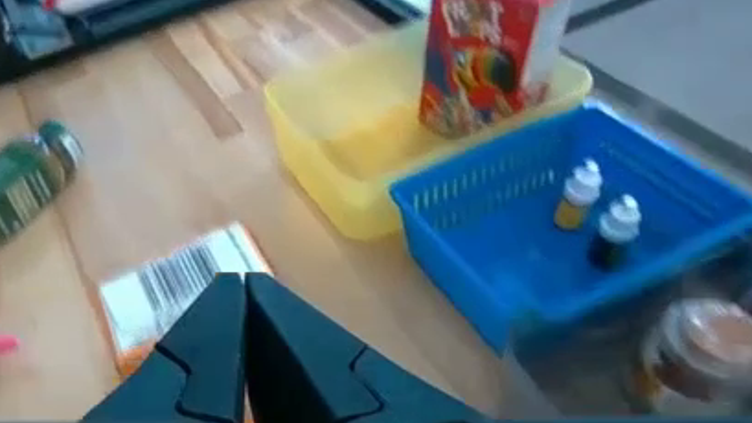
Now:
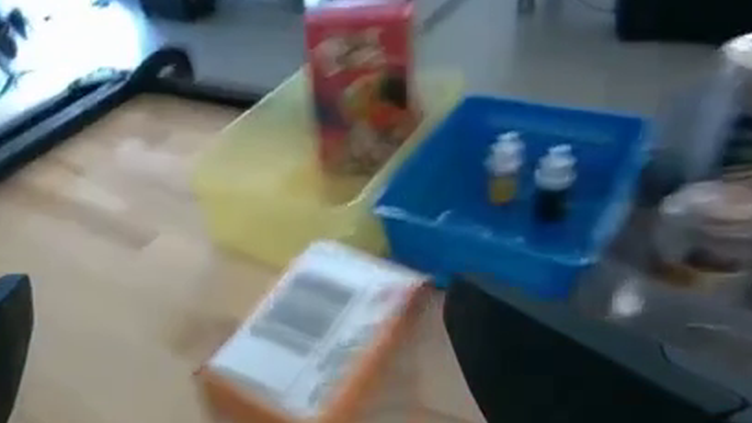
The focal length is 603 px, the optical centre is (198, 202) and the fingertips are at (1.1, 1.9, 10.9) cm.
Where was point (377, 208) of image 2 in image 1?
[392, 194]
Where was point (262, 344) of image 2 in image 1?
[137, 288]
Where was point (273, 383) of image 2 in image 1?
[120, 320]
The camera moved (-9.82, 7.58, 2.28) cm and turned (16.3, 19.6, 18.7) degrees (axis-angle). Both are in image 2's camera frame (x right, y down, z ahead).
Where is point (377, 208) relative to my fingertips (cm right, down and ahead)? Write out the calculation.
Same point in image 1: (392, 194)
Lens distortion: small
With the camera's turn undone = (392, 194) rotated by (-16.3, -19.6, -18.7) degrees = (199, 336)
Parallax in x = 199 − 377 = -178 px
Pixels from centre = 199 − 198 = 1 px
Depth = (focal length × move right − pixels from centre × move ahead) / parallax = (603 × (-9.82) − 1 × 2.28) / (-178) = (-5921.46 − 2.28) / (-178) = -5923.74 / (-178) = 33.3 cm
Right of the camera = (x − centre x) × depth / focal length = (377 − 198) × 33.3 / 603 = 9.9 cm
Down from the camera = (y − centre y) × depth / focal length = (208 − 202) × 33.3 / 603 = 0.3 cm
From the fingertips = (right, down, depth) − fingertips = (9.9, 0.3, 33.3) − (1.1, 1.9, 10.9) = (8.8, -1.6, 22.4) cm
Would closing now pinch that exact spot? no
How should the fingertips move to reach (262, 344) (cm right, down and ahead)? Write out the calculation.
Same point in image 1: (137, 288)
Lens distortion: small
With the camera's turn undone = (137, 288) rotated by (-16.3, -19.6, -18.7) degrees = (-32, 549)
Parallax in x = -32 − 262 = -294 px
Pixels from centre = -32 − 198 = -230 px
Depth = (focal length × move right − pixels from centre × move ahead) / parallax = (603 × (-9.82) − (-230) × 2.28) / (-294) = (-5921.46 − (-524.4)) / (-294) = -5397.06 / (-294) = 18.4 cm
Right of the camera = (x − centre x) × depth / focal length = (262 − 198) × 18.4 / 603 = 2.0 cm
Down from the camera = (y − centre y) × depth / focal length = (344 − 202) × 18.4 / 603 = 4.3 cm
From the fingertips = (right, down, depth) − fingertips = (2.0, 4.3, 18.4) − (1.1, 1.9, 10.9) = (0.9, 2.4, 7.5) cm
Would closing now pinch that exact spot? no
